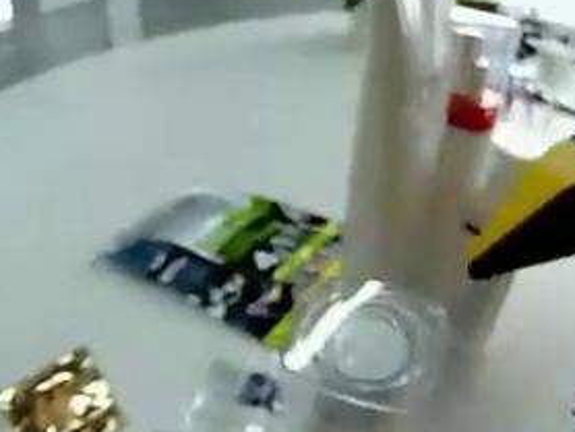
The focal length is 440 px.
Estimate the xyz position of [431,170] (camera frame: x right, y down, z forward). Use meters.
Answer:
(0.051, -0.018, 0.152)

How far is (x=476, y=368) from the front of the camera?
207mm

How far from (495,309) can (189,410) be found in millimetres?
156

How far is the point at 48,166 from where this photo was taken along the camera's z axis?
1.428ft

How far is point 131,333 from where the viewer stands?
0.757 ft

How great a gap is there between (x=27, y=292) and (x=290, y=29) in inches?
42.41

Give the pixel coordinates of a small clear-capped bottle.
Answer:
[352,406]

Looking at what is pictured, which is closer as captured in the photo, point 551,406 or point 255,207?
point 551,406

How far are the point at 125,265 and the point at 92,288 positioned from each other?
28 millimetres

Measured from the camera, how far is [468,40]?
0.155 metres

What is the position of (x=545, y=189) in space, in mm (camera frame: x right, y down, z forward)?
(66, -10, 101)

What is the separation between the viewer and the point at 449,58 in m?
0.148

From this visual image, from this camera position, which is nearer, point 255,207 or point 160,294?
point 160,294

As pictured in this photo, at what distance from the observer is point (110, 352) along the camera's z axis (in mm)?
219

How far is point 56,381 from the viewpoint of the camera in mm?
201

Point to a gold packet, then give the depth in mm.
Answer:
(56, 406), 188 mm

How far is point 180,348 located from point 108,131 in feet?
1.218

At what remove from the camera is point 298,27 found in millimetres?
1180
